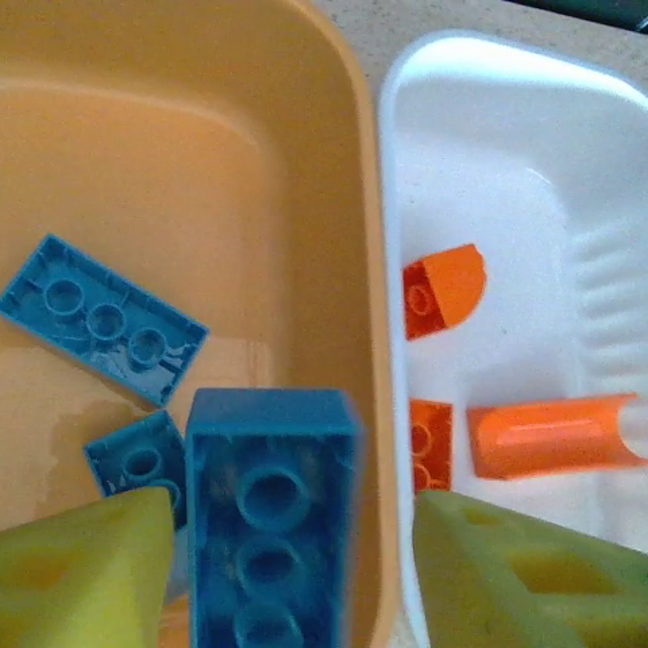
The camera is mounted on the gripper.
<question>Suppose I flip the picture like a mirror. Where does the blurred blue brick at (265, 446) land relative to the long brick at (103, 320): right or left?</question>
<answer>left</answer>
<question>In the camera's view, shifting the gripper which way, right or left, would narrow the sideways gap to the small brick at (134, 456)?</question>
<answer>left</answer>
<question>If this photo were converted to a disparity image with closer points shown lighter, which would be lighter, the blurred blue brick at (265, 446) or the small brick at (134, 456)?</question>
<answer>the blurred blue brick</answer>
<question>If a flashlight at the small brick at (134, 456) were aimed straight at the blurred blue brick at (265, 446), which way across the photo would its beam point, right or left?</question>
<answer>right</answer>
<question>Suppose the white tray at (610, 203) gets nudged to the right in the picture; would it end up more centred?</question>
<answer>no</answer>
